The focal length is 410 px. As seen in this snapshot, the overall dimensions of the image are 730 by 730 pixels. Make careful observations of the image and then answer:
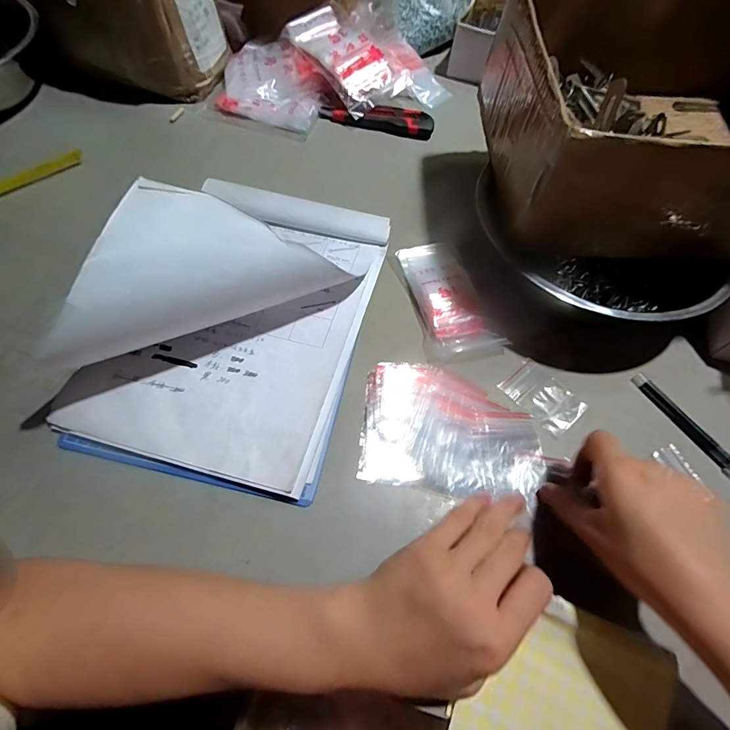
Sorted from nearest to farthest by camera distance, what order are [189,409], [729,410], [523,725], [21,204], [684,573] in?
1. [684,573]
2. [523,725]
3. [189,409]
4. [729,410]
5. [21,204]

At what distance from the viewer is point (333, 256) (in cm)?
43.1

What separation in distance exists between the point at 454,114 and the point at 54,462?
25.01 inches

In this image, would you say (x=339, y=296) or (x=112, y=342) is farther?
(x=339, y=296)

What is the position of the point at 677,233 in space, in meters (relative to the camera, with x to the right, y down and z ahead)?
(0.265, -0.111, 0.350)

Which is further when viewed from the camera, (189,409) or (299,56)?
(299,56)

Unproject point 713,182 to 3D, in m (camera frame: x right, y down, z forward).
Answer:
(0.252, -0.132, 0.298)

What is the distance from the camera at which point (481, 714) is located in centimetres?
26.1

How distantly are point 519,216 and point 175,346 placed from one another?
32.4cm

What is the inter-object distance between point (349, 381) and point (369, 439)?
0.196 ft

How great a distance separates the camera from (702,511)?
0.244m

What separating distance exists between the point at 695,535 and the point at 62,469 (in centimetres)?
43.5

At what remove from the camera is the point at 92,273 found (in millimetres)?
275

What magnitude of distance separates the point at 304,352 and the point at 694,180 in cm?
32.8

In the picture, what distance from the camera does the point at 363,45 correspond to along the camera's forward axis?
0.551 metres

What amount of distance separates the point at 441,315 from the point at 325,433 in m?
0.161

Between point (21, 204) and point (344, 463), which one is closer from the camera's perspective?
point (344, 463)

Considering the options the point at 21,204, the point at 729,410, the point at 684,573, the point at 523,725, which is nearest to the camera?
the point at 684,573

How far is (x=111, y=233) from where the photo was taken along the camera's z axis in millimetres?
280

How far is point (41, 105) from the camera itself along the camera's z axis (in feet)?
1.769

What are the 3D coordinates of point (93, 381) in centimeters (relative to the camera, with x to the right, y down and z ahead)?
(-22.6, 1.4, 34.4)

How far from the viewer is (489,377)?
38.8cm

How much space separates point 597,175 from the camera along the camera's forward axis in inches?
11.83
